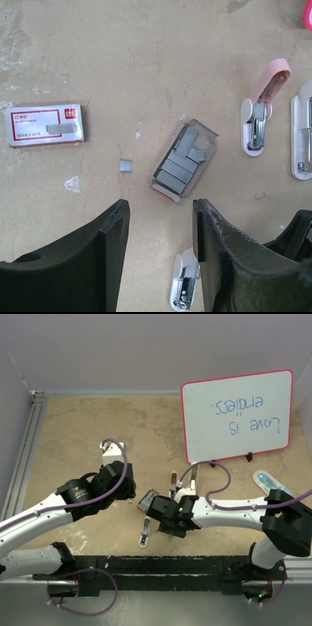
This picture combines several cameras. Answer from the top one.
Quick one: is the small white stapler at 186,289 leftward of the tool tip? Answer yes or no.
No

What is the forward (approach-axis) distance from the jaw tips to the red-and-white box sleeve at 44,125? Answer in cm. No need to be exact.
12 cm

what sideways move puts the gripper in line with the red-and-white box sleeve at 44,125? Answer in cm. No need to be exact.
Left 12 cm

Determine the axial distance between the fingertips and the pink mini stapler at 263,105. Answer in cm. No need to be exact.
17 cm

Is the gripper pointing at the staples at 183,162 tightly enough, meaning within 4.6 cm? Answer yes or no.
No

